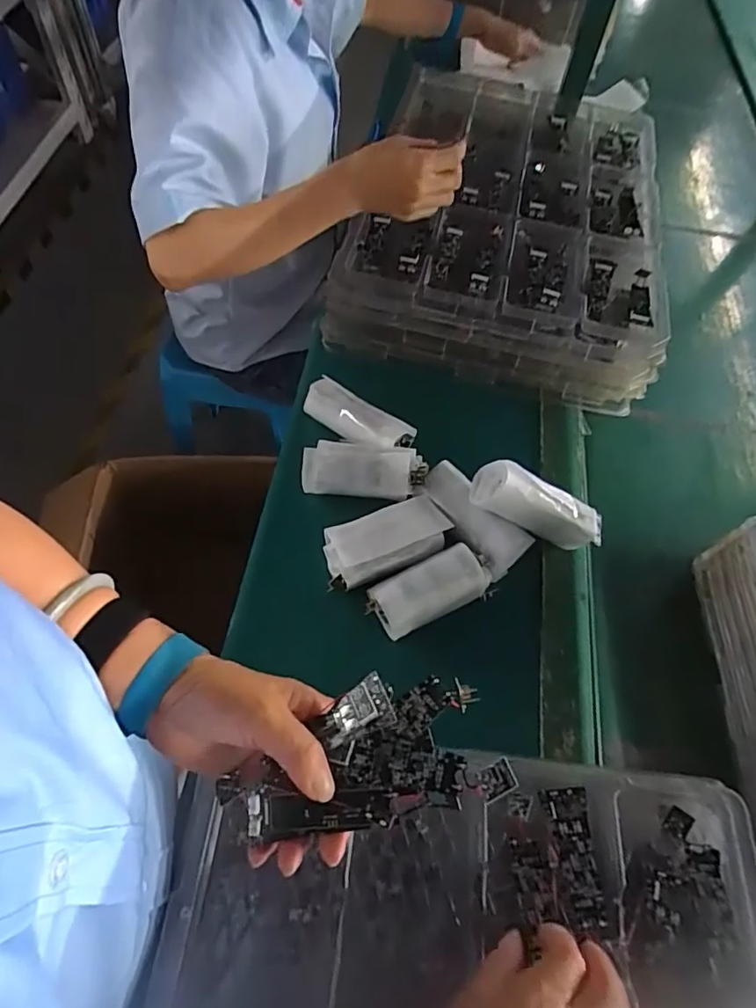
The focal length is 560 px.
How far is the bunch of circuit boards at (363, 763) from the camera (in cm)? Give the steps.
Edges: (246, 831), (507, 764)
Real size ≈ 15.3 cm
Apparent size = √((507 − 246)² + (831 − 764)²) = 269 px
Depth = focal length × real size ÷ apparent size = 560 × 15.3 ÷ 269 = 31.9 cm
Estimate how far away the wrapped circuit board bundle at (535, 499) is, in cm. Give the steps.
Edges: (474, 474), (601, 539)
Real size ≈ 14.5 cm
Apparent size = √((601 − 474)² + (539 − 474)²) = 143 px
Depth = focal length × real size ÷ apparent size = 560 × 14.5 ÷ 143 = 56.8 cm
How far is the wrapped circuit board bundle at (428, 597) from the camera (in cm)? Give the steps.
Edges: (377, 617), (480, 564)
Real size ≈ 11.2 cm
Apparent size = √((480 − 377)² + (617 − 564)²) = 116 px
Depth = focal length × real size ÷ apparent size = 560 × 11.2 ÷ 116 = 54.1 cm
